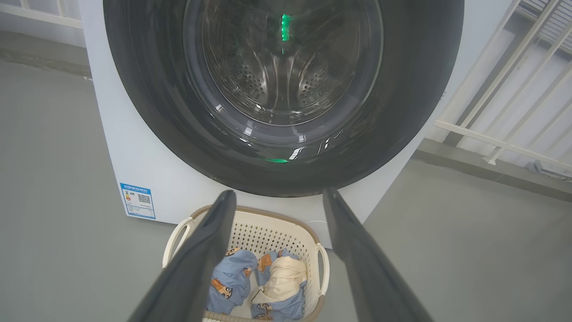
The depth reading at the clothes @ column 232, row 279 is 0.413 meters.
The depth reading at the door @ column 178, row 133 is 0.367 meters.
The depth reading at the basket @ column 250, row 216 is 0.512 meters.
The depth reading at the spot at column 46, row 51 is 1.034 meters.
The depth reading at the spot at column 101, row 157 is 0.676 meters.
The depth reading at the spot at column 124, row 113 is 0.376 meters.
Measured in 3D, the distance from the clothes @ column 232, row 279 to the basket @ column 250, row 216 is 0.135 meters.
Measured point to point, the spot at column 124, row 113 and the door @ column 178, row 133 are 0.107 meters apart.
